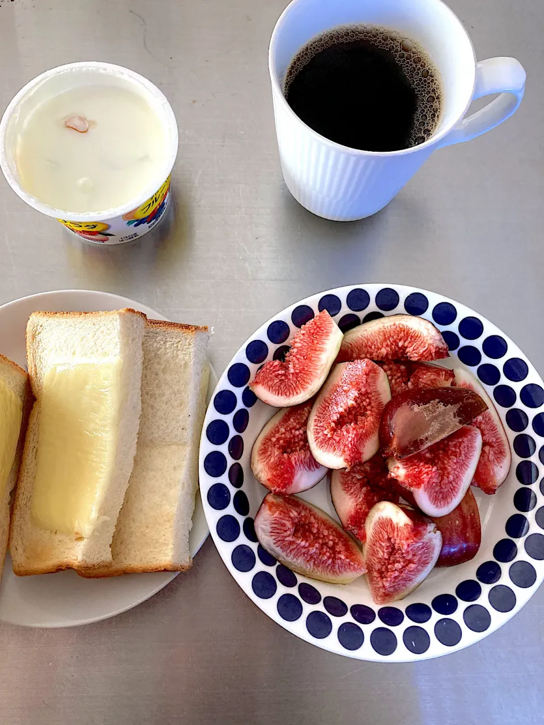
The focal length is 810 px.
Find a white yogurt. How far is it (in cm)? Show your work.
Pixel: (90, 150)
Edges: (17, 166), (163, 131)
Span in the image = sqrt((163 - 17)^2 + (166 - 131)^2) = 150 px
Actual span: about 6.8 cm
Distance from the camera = focal length * actual span / span in the image = 810 * 6.8 / 150 = 36.7 cm
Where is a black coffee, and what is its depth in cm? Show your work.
Pixel: (365, 89)
Edges: (289, 69), (440, 108)
Span in the image = sqrt((440 - 289)^2 + (108 - 69)^2) = 156 px
Actual span: about 6.5 cm
Distance from the camera = focal length * actual span / span in the image = 810 * 6.5 / 156 = 33.8 cm
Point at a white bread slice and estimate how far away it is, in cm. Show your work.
Pixel: (77, 349)
Edges: (55, 571), (96, 314)
Span in the image = sqrt((96 - 55)^2 + (571 - 314)^2) = 260 px
Actual span: about 11.5 cm
Distance from the camera = focal length * actual span / span in the image = 810 * 11.5 / 260 = 35.8 cm
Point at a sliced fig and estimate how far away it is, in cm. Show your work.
Pixel: (489, 439)
Edges: (466, 370), (498, 486)
Span in the image = sqrt((498 - 466)^2 + (486 - 370)^2) = 120 px
Actual span: about 5.2 cm
Distance from the camera = focal length * actual span / span in the image = 810 * 5.2 / 120 = 35.1 cm
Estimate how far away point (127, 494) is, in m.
0.37
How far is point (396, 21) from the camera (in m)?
0.33
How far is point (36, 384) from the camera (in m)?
0.37
